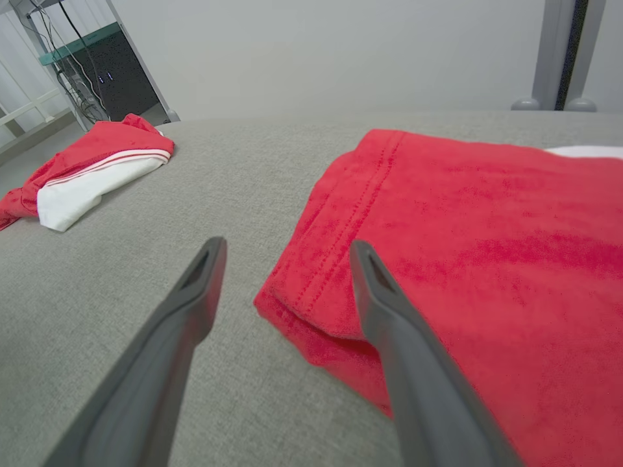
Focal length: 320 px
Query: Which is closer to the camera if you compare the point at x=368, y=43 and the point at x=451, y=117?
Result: point at x=451, y=117
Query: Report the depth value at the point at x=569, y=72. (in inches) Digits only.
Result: 18.4
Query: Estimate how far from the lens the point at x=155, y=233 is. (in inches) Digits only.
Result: 10.2
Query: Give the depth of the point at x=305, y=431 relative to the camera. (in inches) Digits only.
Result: 5.1
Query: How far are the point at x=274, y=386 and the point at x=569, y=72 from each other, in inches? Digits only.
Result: 23.4
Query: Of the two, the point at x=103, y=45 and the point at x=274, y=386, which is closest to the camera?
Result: point at x=274, y=386
